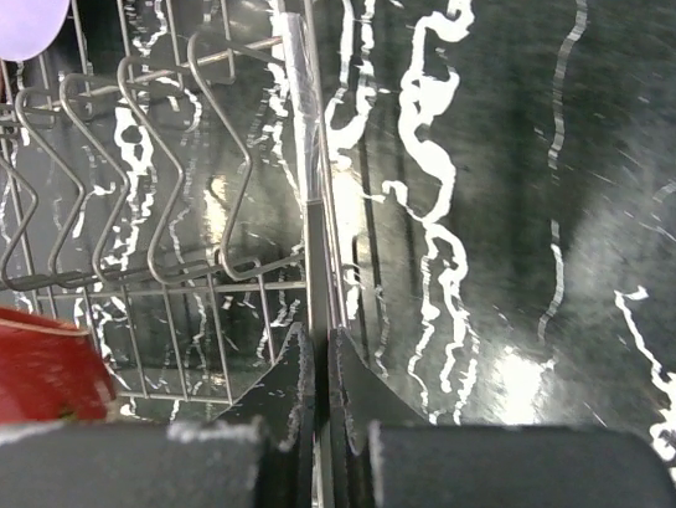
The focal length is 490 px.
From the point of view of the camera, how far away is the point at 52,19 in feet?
0.80

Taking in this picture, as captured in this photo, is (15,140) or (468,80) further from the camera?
(15,140)

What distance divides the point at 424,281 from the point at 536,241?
52 mm

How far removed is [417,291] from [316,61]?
0.12m

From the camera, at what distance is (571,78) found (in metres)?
0.20

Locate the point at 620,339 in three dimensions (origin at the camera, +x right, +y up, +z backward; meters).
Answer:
(0.119, -0.036, -0.204)

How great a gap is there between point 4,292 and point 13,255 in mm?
31

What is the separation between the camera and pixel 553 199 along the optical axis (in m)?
0.21

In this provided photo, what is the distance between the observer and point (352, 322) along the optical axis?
24.8 cm

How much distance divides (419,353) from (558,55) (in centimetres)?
14.2

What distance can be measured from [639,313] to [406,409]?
160 millimetres

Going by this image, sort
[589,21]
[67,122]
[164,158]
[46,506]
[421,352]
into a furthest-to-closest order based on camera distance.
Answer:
[67,122] > [164,158] > [421,352] > [589,21] > [46,506]

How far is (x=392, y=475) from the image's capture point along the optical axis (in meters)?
0.04

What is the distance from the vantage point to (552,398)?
218 millimetres

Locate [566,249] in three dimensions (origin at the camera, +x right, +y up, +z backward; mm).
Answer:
(97, 2, -207)

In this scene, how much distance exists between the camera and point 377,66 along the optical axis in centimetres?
22.4

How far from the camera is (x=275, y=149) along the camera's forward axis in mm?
249

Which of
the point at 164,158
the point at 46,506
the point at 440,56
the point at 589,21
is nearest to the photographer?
the point at 46,506

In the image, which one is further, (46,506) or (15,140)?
(15,140)

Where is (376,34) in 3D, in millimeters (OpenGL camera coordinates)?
(17, 99, -222)

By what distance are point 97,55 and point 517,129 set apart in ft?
0.77

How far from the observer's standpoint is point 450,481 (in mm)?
32

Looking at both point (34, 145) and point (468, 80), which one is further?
point (34, 145)
